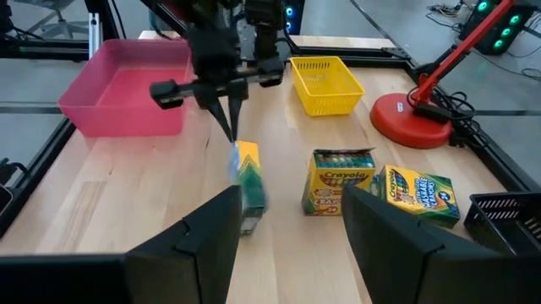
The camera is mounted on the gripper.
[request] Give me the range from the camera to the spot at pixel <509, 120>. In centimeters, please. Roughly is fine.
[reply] Roughly 209 cm from the viewpoint.
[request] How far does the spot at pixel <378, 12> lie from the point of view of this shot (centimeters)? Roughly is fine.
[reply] Somewhere near 369 cm.
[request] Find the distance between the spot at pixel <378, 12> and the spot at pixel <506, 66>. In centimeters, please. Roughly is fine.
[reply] Around 166 cm.
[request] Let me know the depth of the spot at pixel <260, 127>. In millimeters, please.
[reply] Approximately 502 mm.
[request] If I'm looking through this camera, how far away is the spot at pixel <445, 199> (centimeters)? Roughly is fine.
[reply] The camera is 38 cm from the spot at pixel <445, 199>.
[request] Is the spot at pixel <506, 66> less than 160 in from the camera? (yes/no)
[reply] yes
